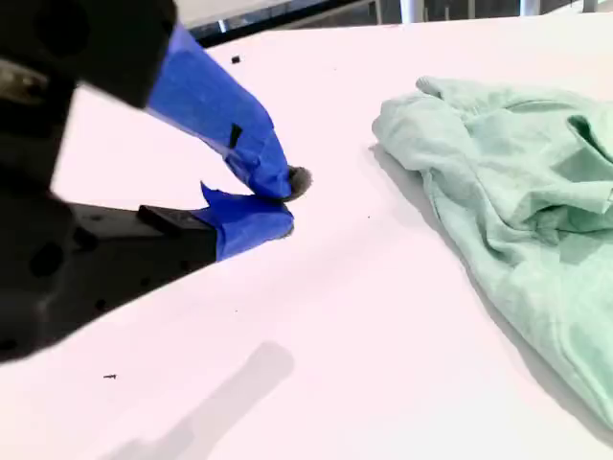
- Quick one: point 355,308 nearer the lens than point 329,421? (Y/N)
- N
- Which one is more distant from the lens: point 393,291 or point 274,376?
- Point 393,291
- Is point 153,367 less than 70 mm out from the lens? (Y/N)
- N
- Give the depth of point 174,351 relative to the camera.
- 161 mm
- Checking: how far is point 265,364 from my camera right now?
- 146 mm
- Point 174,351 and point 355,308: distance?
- 72 mm
